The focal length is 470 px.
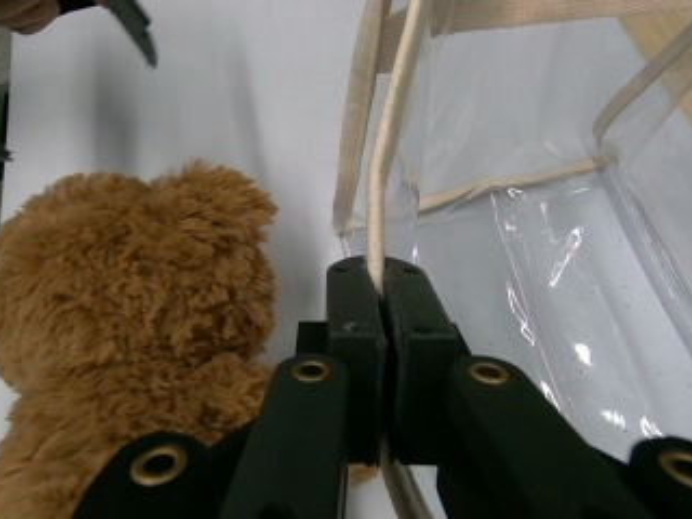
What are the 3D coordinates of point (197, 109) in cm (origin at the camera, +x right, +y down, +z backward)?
(-11.9, -12.1, -37.1)

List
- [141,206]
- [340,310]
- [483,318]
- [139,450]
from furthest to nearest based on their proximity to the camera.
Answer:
[483,318]
[141,206]
[340,310]
[139,450]

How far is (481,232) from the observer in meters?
0.316

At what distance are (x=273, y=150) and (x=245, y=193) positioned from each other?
5.09 inches

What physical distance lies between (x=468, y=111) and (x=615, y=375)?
0.677ft

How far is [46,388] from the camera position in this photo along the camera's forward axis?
0.172 metres

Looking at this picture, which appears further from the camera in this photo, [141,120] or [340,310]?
[141,120]

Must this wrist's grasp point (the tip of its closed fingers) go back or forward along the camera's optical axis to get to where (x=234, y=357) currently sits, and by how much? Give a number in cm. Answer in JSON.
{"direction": "forward", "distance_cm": 8.8}

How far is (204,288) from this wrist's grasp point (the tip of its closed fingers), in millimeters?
107

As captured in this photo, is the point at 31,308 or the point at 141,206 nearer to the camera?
the point at 31,308

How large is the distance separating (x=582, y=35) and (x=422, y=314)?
399 millimetres

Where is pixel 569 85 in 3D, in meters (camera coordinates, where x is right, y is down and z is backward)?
(0.170, -0.133, -0.364)

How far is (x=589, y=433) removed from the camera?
263 mm

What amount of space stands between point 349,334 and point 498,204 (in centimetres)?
27.4

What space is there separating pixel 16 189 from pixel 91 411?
26.7 cm

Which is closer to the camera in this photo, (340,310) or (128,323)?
(340,310)

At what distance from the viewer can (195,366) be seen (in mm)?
191

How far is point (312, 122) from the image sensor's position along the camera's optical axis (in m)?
0.360

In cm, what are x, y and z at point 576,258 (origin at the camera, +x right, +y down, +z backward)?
(14.6, -0.1, -30.6)

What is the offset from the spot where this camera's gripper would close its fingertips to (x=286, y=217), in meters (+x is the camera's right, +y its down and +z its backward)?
(-0.045, -0.036, -0.215)

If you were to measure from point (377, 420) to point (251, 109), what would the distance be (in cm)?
33.7

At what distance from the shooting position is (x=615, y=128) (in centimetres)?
34.3

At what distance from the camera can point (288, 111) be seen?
0.365 metres

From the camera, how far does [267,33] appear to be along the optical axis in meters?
0.400

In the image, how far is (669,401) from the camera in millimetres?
268

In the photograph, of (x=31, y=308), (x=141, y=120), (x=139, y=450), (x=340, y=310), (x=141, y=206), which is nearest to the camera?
(x=139, y=450)

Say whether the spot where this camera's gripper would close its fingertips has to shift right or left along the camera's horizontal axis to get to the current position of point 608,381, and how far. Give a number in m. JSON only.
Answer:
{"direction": "right", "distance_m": 0.146}
